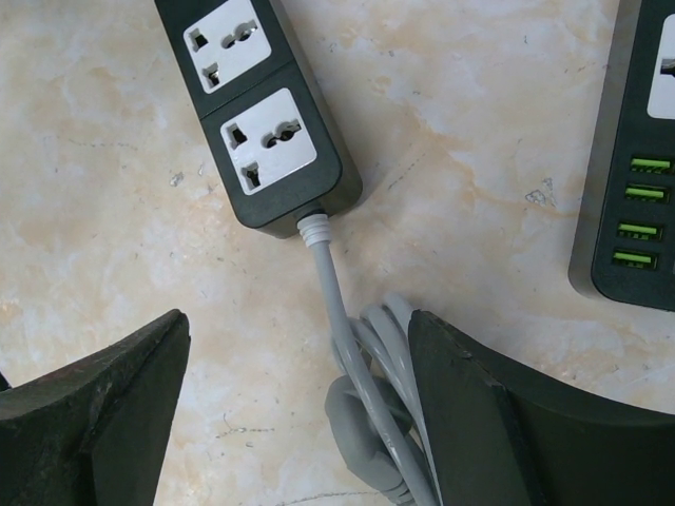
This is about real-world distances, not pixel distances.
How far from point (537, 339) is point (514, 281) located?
0.025m

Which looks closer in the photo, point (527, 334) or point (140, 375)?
point (140, 375)

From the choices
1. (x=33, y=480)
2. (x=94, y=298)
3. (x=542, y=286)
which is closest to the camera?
(x=33, y=480)

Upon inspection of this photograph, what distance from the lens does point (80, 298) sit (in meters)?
0.248

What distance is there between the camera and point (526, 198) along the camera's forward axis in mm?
190

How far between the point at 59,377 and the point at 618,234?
16.5 centimetres

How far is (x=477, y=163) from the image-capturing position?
0.642ft

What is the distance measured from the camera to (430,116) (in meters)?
0.201

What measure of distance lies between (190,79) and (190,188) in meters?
0.057

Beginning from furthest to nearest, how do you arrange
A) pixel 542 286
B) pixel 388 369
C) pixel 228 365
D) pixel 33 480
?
pixel 228 365, pixel 542 286, pixel 388 369, pixel 33 480

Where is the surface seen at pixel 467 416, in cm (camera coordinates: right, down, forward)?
(2.8, 3.5, 9.9)

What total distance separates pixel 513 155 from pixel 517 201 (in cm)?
1.9

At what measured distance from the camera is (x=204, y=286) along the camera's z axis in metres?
0.228

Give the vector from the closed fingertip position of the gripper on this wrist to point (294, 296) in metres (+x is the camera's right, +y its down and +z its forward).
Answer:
(-0.009, -0.001, 0.067)

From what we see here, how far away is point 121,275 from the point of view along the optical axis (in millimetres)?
242

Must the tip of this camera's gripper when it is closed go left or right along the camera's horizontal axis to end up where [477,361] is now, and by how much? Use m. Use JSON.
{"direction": "right", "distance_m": 0.042}

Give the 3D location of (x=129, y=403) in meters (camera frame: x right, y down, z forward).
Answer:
(-0.045, 0.033, 0.096)

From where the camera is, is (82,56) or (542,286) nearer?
(542,286)

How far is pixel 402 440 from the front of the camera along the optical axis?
16.0cm

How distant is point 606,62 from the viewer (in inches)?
7.27

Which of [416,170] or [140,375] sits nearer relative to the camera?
[140,375]

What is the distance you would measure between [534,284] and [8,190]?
29.4 cm

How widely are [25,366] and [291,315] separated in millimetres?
172

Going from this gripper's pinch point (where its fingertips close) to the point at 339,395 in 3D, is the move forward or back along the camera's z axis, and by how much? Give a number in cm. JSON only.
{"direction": "forward", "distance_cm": 2.4}

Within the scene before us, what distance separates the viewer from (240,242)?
223mm

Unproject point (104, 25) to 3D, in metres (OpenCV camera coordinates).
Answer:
(-0.131, -0.128, 0.249)

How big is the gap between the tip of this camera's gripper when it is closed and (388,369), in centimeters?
4.1
